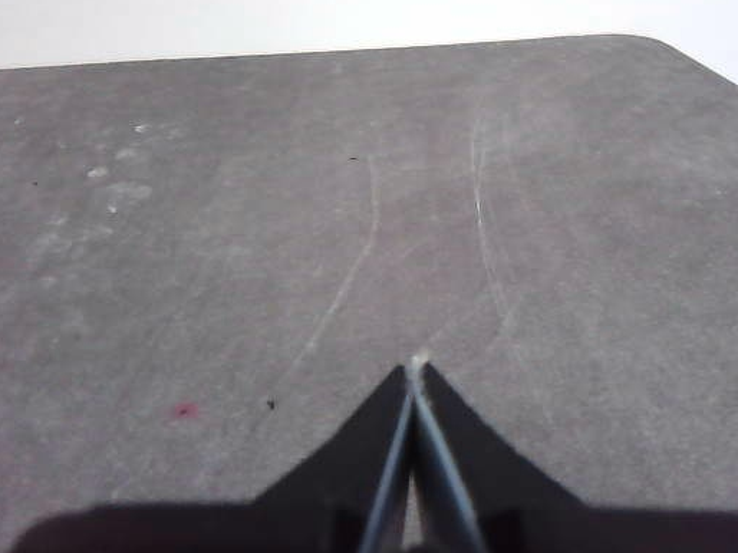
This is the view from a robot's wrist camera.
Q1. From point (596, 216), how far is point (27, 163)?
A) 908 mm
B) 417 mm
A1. B

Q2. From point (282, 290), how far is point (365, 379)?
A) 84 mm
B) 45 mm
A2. A

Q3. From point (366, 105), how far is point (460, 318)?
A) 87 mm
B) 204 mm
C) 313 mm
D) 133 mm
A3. C

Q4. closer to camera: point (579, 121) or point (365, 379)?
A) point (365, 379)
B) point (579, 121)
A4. A

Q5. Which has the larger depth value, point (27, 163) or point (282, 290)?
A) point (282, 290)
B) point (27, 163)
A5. B

